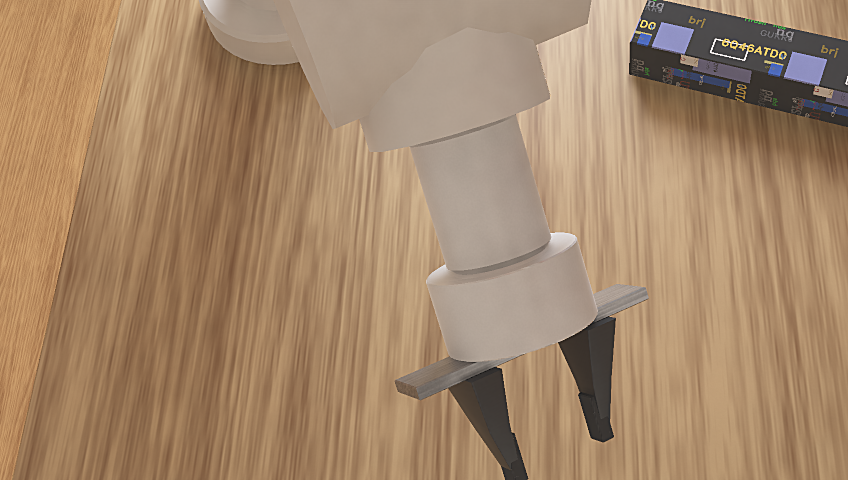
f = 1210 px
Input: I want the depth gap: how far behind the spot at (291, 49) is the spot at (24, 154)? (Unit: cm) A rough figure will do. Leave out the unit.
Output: 116
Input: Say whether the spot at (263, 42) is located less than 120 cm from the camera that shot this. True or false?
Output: True
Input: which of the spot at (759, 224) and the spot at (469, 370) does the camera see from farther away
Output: spot at (759, 224)
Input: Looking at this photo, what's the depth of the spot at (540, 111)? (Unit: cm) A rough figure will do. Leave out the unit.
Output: 90
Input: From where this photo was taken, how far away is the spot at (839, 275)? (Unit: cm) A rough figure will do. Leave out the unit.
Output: 80
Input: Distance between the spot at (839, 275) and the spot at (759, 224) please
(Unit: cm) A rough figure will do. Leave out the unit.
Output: 6
